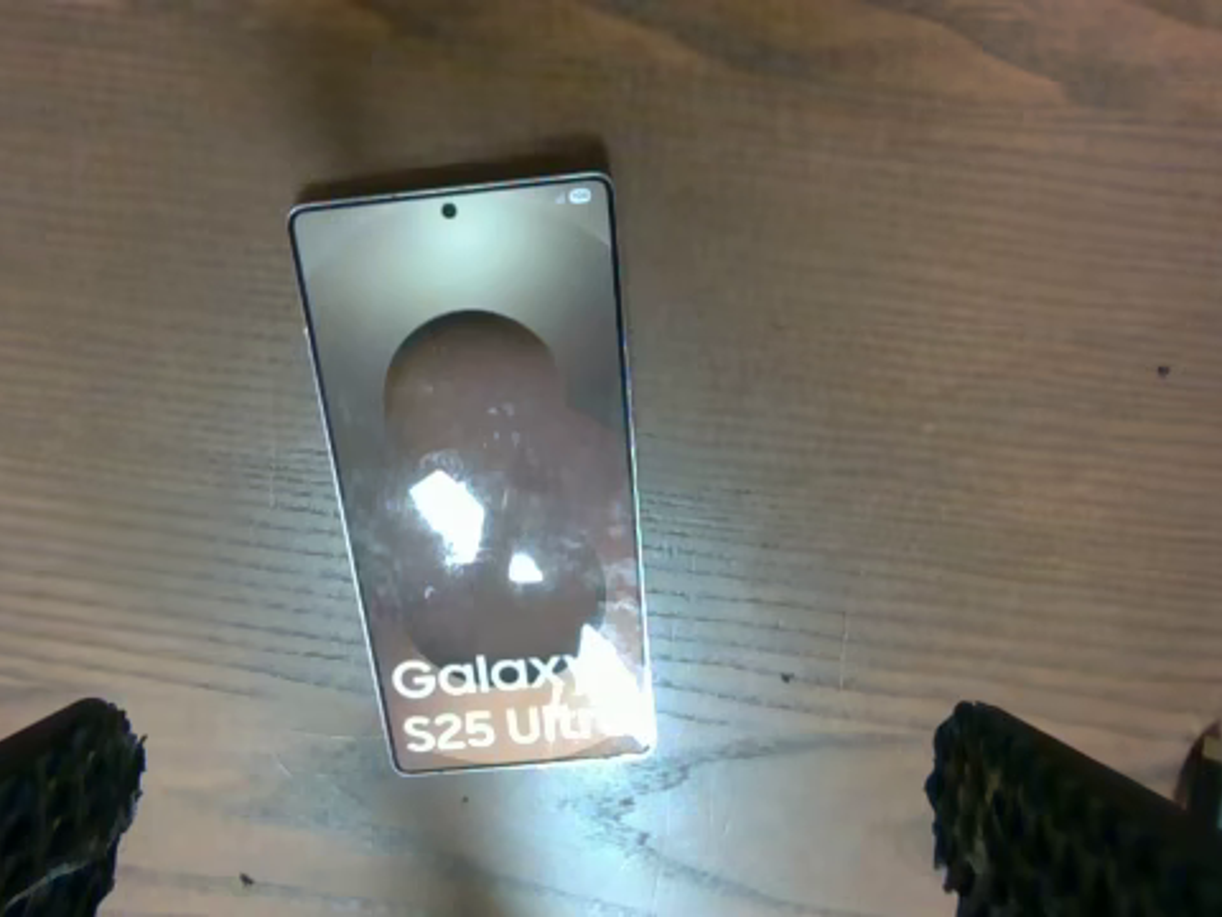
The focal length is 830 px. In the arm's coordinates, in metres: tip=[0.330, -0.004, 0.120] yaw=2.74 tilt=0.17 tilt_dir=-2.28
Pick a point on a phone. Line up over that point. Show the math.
Phone: at (459, 278)
Spot straight below the gripper: (513, 454)
Offset right in the image ≈ -0.013 m
Offset up in the image ≈ 0.044 m
Image right, in the arm's axes = (cos(yaw), sin(yaw)) = (cos(2.74), sin(2.74)) = (-0.920, 0.391)
Image up, in the arm's axes = (-sin(yaw), cos(yaw)) = (-0.391, -0.920)
Move = offset right × image right + offset up × image up = -0.013 × (-0.920, 0.391) + 0.044 × (-0.391, -0.920) = (-0.005, -0.046) m
Goal = tip + move = (0.330, -0.004) + (-0.005, -0.046) = (0.325, -0.050) m
Distance to move = √((-0.005)² + (-0.046)²) = 0.046 m
Lined up before the move (within 0.02 m)? 0.046 ≥ 0.02, so no
